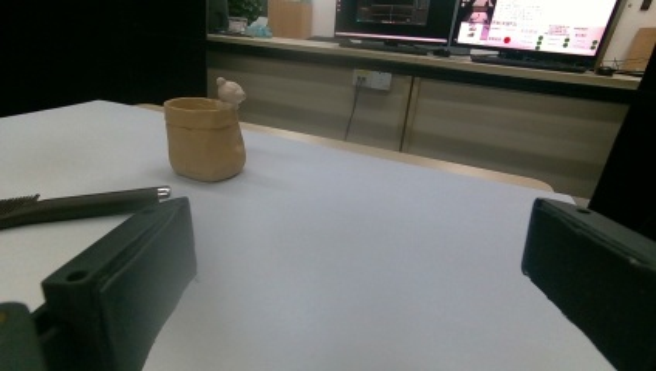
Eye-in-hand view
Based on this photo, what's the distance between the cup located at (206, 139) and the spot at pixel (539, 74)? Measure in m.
The distance is about 1.190 meters.

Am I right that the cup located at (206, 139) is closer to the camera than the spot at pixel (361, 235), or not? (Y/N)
N

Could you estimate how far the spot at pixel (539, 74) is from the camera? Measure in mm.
That's 1126 millimeters.

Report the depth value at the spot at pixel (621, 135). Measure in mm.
Its depth is about 993 millimeters.

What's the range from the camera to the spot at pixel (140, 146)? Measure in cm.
I'd say 44.8 centimeters.

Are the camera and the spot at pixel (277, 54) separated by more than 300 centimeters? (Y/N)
N

